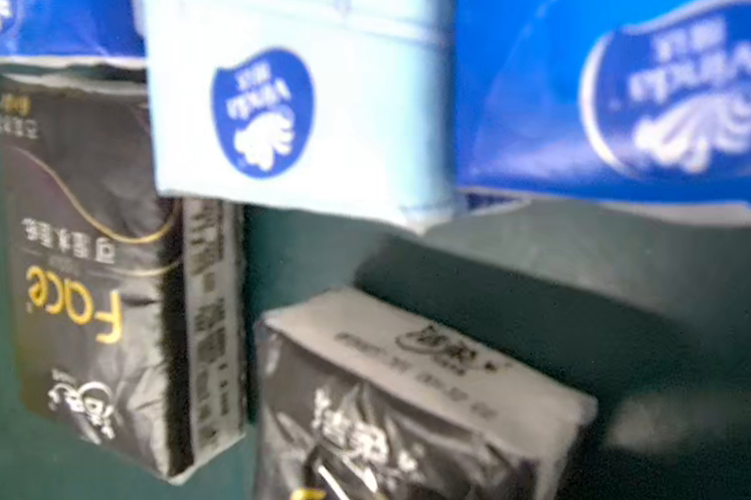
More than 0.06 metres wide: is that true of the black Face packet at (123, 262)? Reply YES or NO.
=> NO
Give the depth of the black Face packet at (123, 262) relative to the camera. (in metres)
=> 0.11
